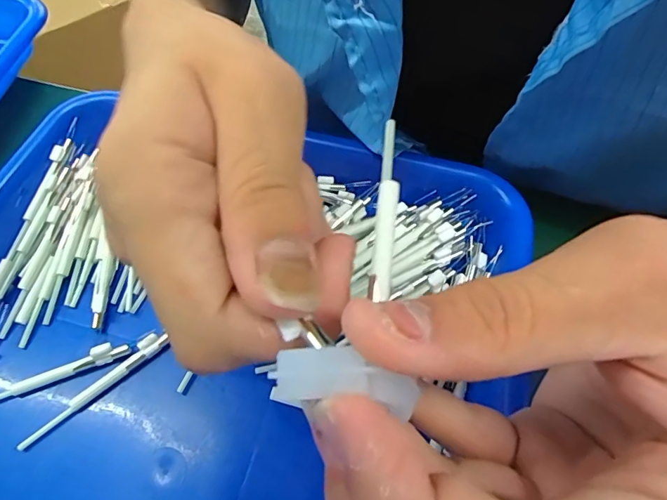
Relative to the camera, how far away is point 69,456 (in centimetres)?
17.3

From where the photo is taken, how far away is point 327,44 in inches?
7.59

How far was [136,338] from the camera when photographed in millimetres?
193

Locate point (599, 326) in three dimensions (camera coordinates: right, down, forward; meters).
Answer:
(0.050, 0.015, 0.089)

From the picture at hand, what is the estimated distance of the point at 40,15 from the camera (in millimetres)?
274

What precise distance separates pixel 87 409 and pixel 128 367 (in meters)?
0.022

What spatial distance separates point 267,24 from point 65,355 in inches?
6.92

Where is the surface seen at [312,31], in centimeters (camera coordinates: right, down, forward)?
(-0.9, -9.4, 19.4)

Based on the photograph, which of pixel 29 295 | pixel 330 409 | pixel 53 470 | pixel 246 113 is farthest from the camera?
pixel 29 295

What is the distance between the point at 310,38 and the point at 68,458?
19.9cm

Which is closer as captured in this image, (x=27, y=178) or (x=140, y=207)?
(x=140, y=207)

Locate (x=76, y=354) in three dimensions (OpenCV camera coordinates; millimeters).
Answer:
(-112, 45, 191)

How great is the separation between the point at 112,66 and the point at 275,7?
100.3cm

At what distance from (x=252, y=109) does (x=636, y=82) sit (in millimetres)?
144

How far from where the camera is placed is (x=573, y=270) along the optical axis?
92mm

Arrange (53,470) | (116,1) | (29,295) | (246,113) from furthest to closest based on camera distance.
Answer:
(116,1) → (29,295) → (53,470) → (246,113)

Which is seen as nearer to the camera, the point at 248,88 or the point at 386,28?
the point at 248,88

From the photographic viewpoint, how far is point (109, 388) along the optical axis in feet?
0.603

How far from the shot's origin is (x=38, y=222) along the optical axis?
0.211 m

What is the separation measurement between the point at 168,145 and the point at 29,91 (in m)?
0.248

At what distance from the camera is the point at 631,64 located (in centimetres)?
16.8

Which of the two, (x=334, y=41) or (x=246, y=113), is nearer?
(x=246, y=113)

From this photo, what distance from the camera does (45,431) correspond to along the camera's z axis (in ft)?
0.569
